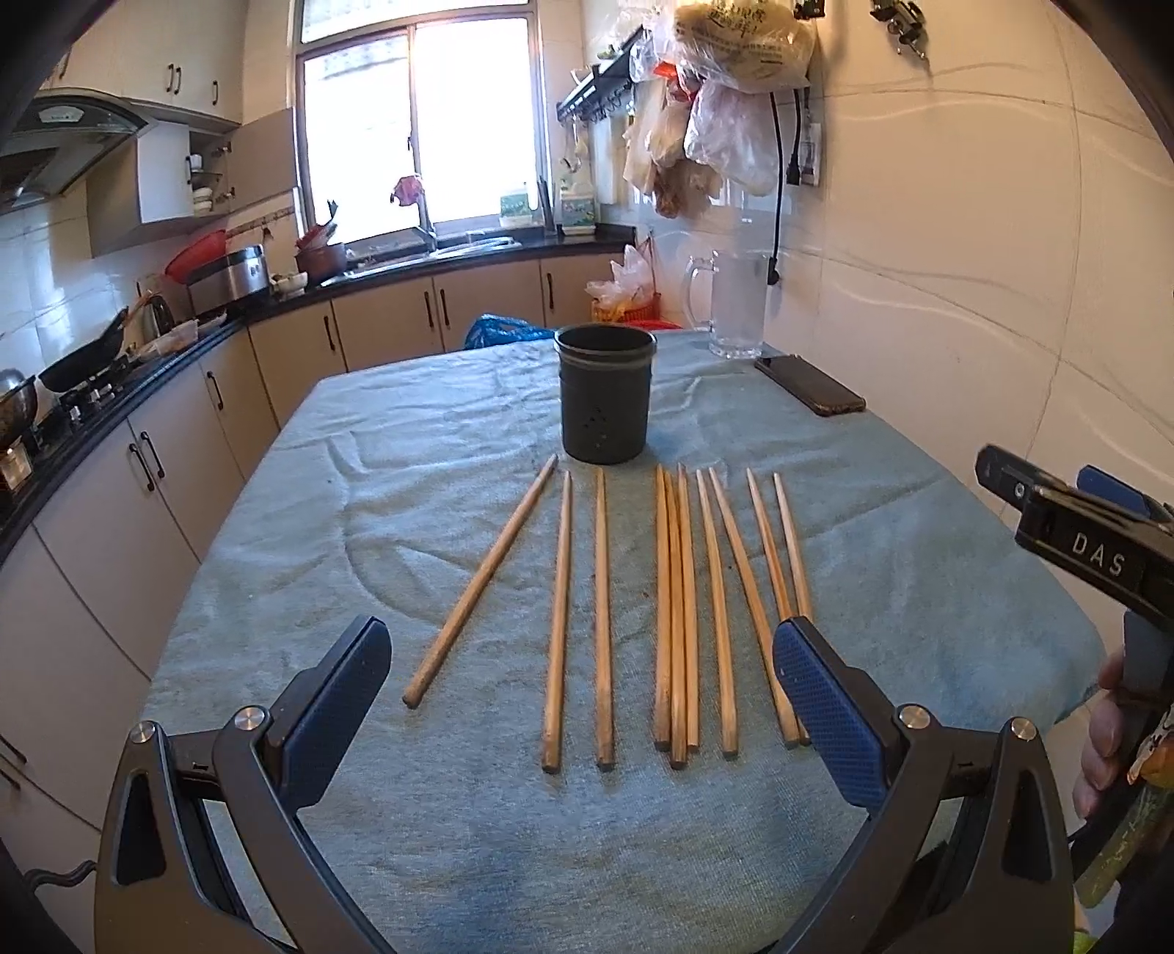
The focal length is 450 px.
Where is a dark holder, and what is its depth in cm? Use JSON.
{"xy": [604, 397], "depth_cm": 33.9}
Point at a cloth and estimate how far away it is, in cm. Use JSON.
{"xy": [441, 845], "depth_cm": 13.7}
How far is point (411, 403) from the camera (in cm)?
49.9
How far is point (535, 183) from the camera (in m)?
1.685
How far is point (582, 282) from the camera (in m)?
1.447
